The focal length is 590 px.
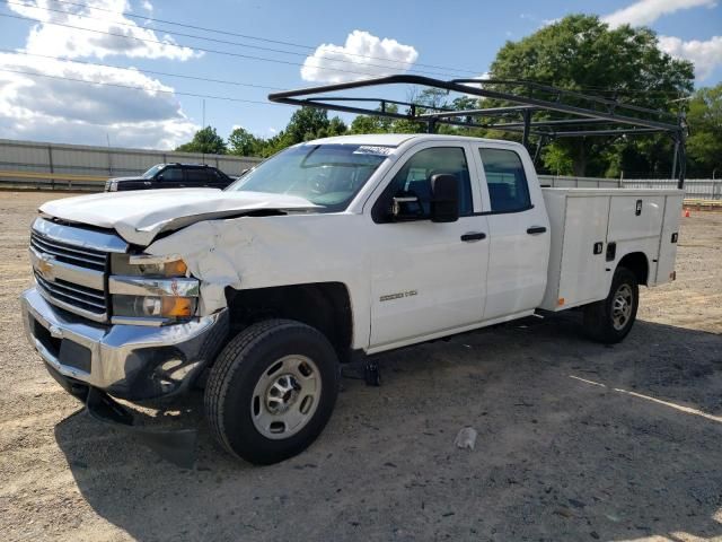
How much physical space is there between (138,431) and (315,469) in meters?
1.05

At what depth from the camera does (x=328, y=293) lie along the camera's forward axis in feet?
12.8

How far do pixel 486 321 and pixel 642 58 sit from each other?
170 ft

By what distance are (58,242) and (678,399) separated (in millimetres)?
4819

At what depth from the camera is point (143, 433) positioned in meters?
3.20

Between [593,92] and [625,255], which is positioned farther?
[593,92]

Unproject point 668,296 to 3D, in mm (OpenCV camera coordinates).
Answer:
(4737, 391, 9047)

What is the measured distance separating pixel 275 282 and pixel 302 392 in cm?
73

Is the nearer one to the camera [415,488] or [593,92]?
[415,488]

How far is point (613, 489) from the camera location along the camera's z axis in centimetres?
343

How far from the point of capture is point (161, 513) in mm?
3055

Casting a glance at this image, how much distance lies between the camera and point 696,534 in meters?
3.04

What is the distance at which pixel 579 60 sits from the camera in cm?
4741

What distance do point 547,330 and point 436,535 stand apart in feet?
14.6

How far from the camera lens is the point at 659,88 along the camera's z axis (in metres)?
49.1

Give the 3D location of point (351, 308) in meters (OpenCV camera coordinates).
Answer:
(-0.06, 0.25, 3.86)

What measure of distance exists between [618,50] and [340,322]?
51620 mm

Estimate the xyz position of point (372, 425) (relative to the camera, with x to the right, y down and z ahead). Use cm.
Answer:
(8, 110, 418)

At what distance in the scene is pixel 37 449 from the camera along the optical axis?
363 cm

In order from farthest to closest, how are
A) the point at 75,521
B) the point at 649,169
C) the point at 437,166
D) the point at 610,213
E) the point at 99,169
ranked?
the point at 649,169 → the point at 99,169 → the point at 610,213 → the point at 437,166 → the point at 75,521

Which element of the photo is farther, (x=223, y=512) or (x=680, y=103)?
(x=680, y=103)

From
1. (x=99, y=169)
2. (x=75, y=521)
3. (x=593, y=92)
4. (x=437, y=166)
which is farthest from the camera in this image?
(x=593, y=92)

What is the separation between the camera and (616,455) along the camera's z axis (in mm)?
3838
